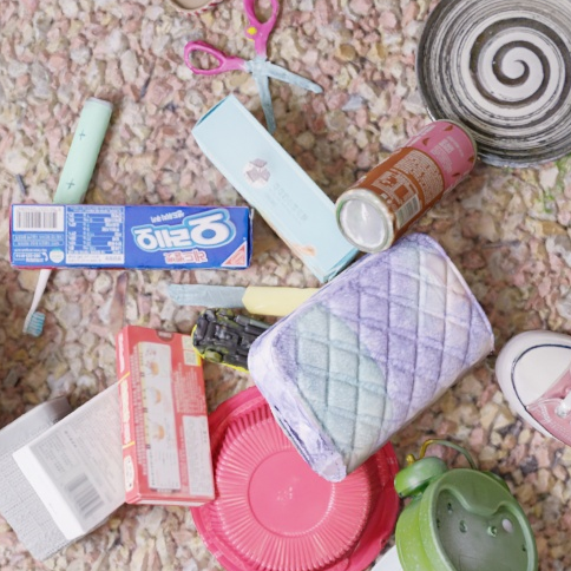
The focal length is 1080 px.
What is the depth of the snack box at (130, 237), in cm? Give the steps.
Edge pixels: (9, 237), (252, 237)
Real size parallel to the image plane ~ 21.1 cm
Size in pixels = 252 - 9 = 243 px
Distance = focal length * real size / size in pixels = 1080 * 21.1 / 243 = 93.8 cm
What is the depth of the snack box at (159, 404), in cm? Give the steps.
Edge pixels: (159, 331), (170, 504)
Real size parallel to the image plane ~ 14.9 cm
Size in pixels = sqrt((170 - 159)**2 + (504 - 331)**2) = 173 px
Distance = focal length * real size / size in pixels = 1080 * 14.9 / 173 = 93.0 cm
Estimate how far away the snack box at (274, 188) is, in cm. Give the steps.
Edge pixels: (207, 112), (348, 266)
Real size parallel to the image plane ~ 18.2 cm
Size in pixels = sqrt((348 - 207)**2 + (266 - 112)**2) = 209 px
Distance = focal length * real size / size in pixels = 1080 * 18.2 / 209 = 94.0 cm
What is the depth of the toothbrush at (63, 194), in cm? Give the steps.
Edge pixels: (101, 99), (25, 332)
Real size parallel to the image plane ~ 22.2 cm
Size in pixels = sqrt((101 - 25)**2 + (332 - 99)**2) = 245 px
Distance = focal length * real size / size in pixels = 1080 * 22.2 / 245 = 97.9 cm
